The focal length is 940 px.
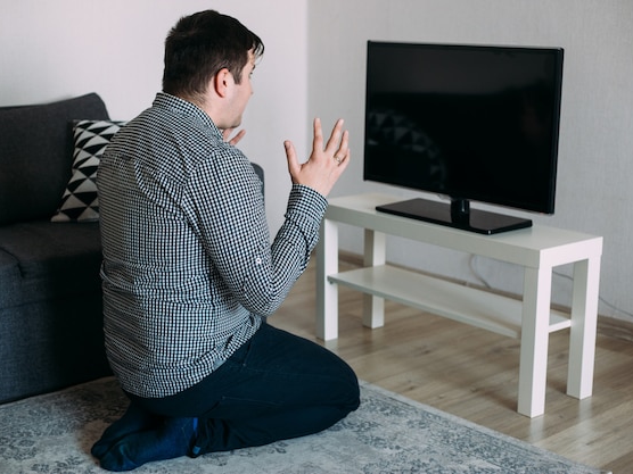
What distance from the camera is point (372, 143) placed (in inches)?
124

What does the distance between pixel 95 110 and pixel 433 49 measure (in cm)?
128

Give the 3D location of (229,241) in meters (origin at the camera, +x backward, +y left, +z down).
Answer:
(-2.08, 0.19, 0.01)

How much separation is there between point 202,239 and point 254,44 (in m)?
0.47

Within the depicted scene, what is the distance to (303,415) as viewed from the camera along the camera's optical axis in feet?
8.01

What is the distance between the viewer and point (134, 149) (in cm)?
217

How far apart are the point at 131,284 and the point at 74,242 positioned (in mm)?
705

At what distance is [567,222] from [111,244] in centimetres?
182

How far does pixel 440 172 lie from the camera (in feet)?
9.69

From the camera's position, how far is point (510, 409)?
8.85 feet

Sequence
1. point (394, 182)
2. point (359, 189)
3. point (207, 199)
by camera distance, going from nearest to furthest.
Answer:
point (207, 199) → point (394, 182) → point (359, 189)

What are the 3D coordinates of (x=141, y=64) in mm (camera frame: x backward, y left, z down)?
(-3831, 714, -707)

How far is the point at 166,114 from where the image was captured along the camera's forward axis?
84.9 inches

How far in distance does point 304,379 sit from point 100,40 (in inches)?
75.3

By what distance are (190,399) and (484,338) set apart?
1358 mm

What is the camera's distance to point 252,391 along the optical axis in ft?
7.62

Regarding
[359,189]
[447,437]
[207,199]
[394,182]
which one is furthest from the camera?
[359,189]

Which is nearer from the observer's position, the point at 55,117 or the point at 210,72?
the point at 210,72

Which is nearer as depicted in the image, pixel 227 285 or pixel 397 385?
pixel 227 285

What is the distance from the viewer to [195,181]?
6.79 ft

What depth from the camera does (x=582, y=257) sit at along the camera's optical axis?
8.69 ft

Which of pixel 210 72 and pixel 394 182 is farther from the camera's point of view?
pixel 394 182

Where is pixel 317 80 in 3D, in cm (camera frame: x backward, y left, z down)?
(-429, 0, -72)
